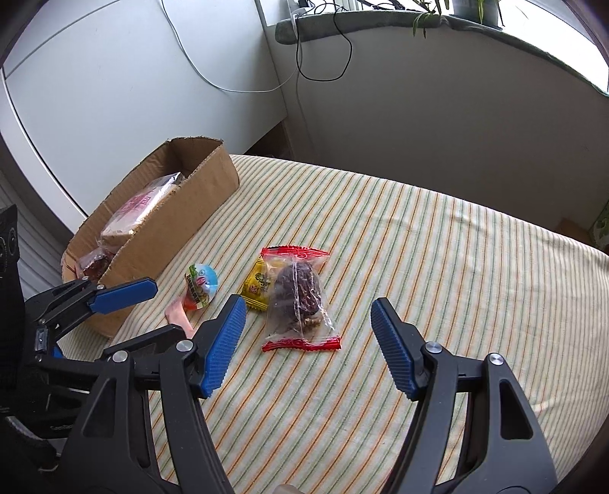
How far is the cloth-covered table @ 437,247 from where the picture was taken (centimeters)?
roughly 17.8 cm
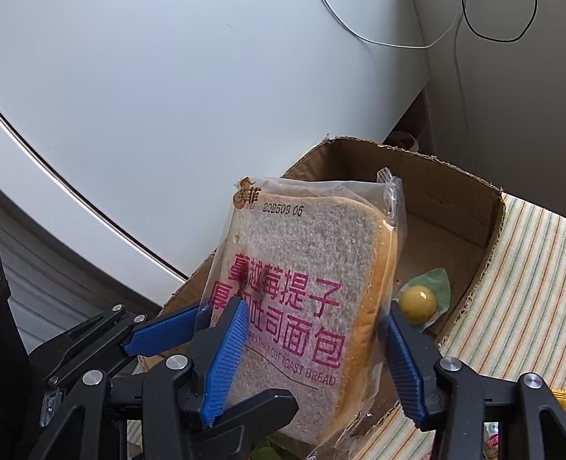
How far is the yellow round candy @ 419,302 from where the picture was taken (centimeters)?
roughly 17.5 cm
